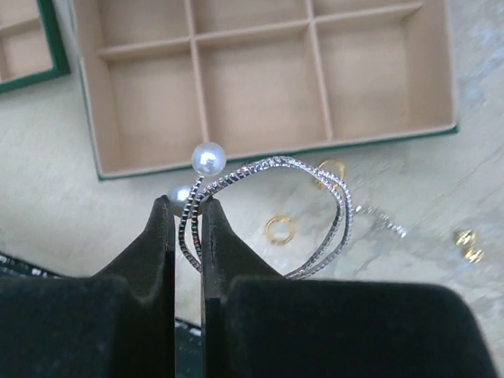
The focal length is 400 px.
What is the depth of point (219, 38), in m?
0.271
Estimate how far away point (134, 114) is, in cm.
30.7
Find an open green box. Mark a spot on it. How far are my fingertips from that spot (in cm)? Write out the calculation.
Where the fingertips would meet: pixel (189, 207), depth ≈ 15.0 cm
Open green box: pixel (382, 138), depth ≈ 23.7 cm
Forward = object depth - fingertip depth = 23.7 - 15.0 = 8.7 cm
Right of the fingertips ≈ 11.6 cm
Down from the fingertips ≈ -3.3 cm
Straight-line distance = sqrt(forward^2 + right^2 + down^2) = sqrt(8.7^2 + 11.6^2 + (-3.3)^2) = 14.9 cm
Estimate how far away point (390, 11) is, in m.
0.252
